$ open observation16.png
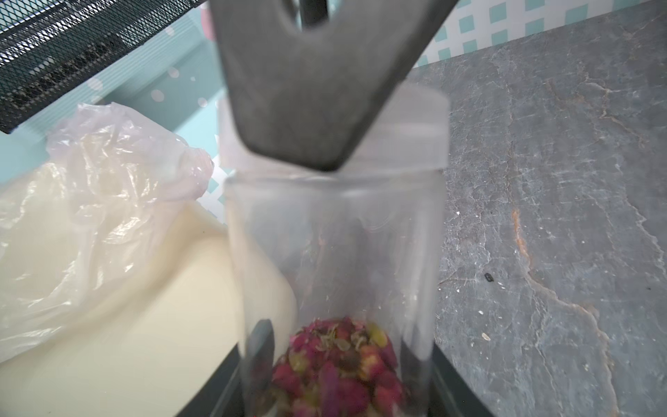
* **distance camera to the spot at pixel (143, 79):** 0.468 meters
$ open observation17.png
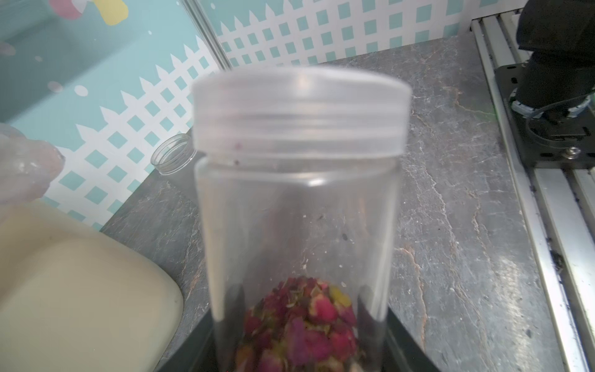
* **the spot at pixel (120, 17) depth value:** 0.508 meters
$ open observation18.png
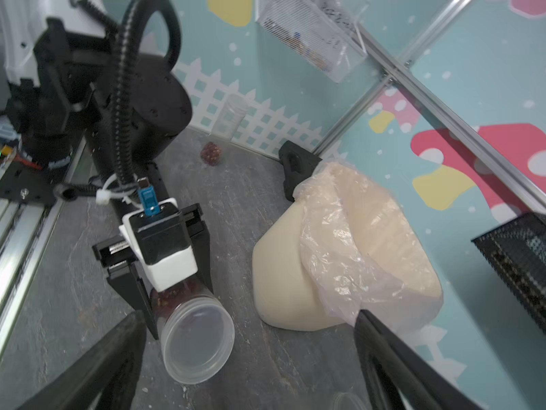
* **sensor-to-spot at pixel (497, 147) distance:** 0.556 meters
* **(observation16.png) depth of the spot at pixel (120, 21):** 0.318 meters
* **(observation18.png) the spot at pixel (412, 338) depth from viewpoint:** 0.620 meters
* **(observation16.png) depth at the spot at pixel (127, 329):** 0.165 meters
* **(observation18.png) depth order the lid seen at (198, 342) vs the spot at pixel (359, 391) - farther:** the spot at pixel (359, 391)
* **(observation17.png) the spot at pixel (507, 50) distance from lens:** 0.365 meters
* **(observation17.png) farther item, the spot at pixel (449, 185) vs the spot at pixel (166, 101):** the spot at pixel (166, 101)
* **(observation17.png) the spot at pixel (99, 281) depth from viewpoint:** 0.175 meters
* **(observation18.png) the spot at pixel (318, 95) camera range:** 0.771 meters
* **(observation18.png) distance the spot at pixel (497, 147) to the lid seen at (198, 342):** 0.706 meters
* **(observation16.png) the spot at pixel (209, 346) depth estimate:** 0.208 meters
